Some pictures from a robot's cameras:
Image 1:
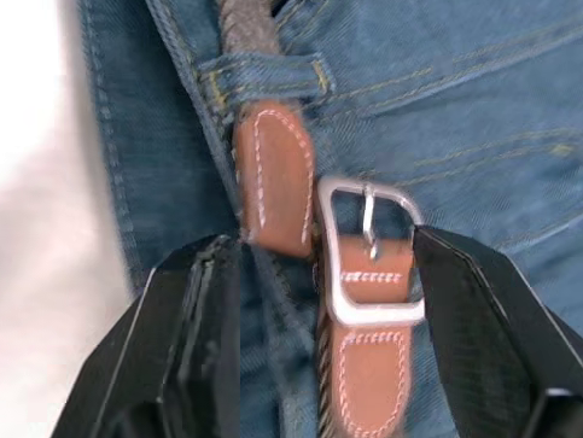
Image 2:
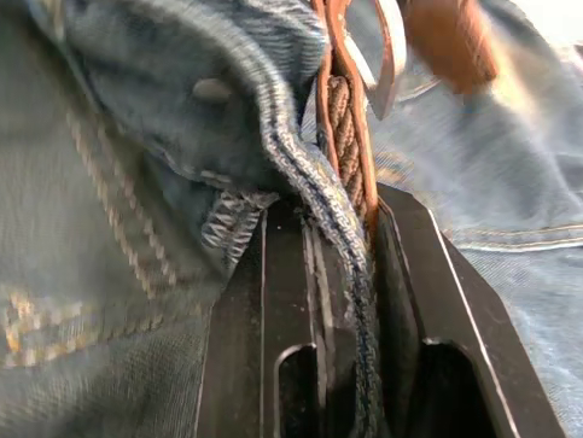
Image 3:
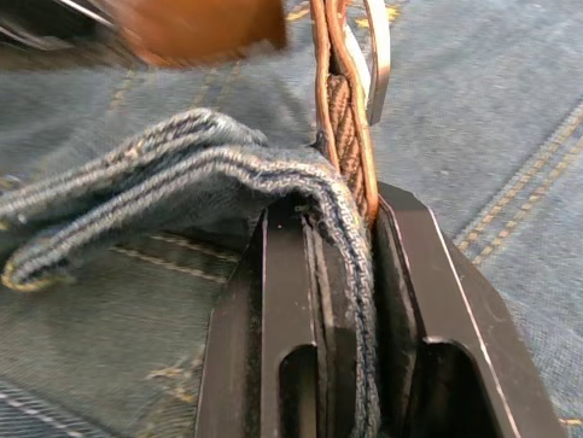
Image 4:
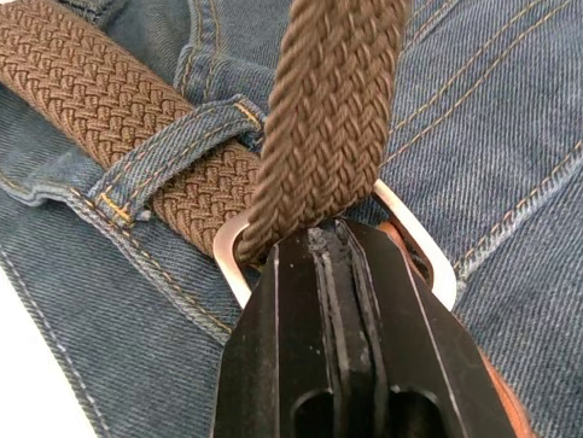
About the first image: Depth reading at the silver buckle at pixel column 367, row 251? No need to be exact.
11 centimetres.
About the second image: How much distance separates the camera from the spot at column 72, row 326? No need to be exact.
11 centimetres.
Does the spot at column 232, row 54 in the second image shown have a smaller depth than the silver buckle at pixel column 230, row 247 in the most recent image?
Yes.
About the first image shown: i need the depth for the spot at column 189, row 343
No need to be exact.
6 centimetres.
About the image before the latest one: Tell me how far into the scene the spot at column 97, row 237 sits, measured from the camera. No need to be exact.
9 centimetres.
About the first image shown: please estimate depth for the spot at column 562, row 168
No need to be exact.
17 centimetres.
